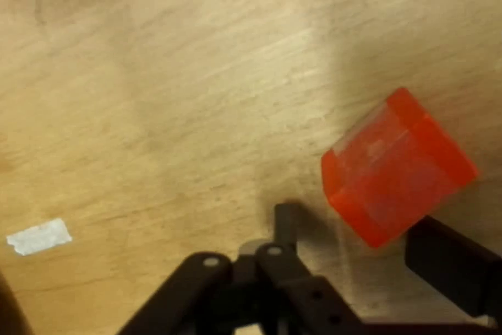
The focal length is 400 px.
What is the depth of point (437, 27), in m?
0.13
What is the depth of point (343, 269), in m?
0.17
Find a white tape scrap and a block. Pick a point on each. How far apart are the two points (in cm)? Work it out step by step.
White tape scrap: at (39, 237), depth: about 20.8 cm
Block: at (396, 171), depth: about 10.6 cm
Difference in the image plane: about 15.7 cm
Depth difference = 20.8 - 10.6 = 10.2 cm
Straight-line distance = sqrt(difference in the image plane^2 + depth difference^2) = sqrt(15.7^2 + 10.2^2) = 18.7 cm
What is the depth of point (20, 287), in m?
0.23
